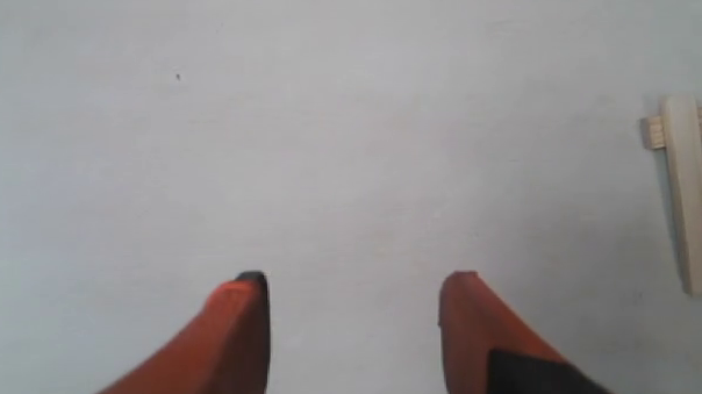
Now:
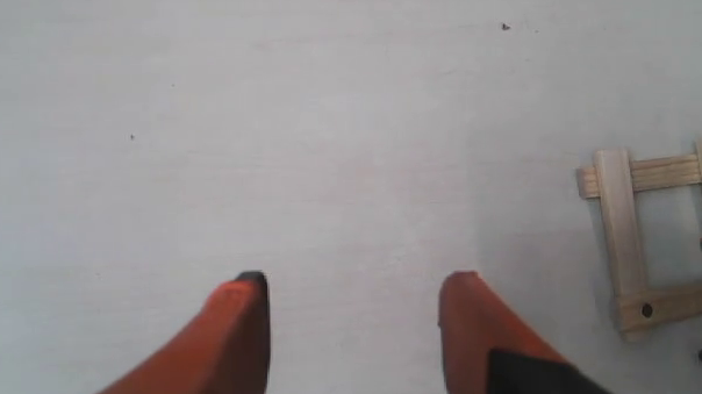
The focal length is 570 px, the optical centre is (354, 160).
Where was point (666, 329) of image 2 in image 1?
out of view
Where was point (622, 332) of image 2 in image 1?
[686, 287]
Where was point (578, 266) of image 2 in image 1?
[641, 219]
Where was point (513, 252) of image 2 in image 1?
[573, 204]
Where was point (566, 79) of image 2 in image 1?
[632, 25]
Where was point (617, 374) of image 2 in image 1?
[680, 329]
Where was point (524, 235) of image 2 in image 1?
[585, 187]
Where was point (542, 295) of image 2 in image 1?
[603, 248]
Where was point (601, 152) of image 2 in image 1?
[669, 101]
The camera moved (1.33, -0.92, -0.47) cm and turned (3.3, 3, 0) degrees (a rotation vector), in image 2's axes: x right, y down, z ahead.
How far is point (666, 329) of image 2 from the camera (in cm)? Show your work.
In image 1: out of view, so can't triangulate
Depth by eye ≈ 32.8 cm
